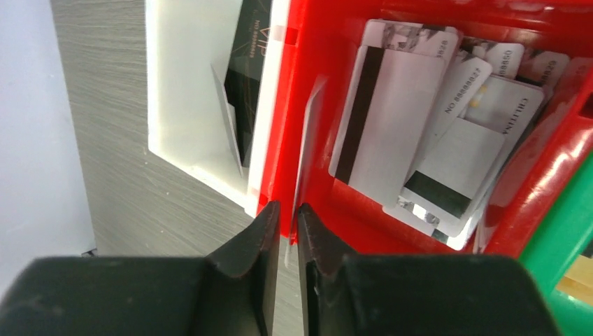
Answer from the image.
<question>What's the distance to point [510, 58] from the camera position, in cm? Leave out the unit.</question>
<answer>14.0</answer>
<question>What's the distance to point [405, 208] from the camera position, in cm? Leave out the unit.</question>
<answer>18.7</answer>
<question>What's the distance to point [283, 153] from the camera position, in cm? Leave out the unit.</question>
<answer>16.1</answer>
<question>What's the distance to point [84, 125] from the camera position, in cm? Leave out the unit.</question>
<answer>51.0</answer>
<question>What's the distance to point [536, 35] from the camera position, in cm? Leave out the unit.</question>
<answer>13.8</answer>
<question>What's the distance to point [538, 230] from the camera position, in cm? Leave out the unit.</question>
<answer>10.1</answer>
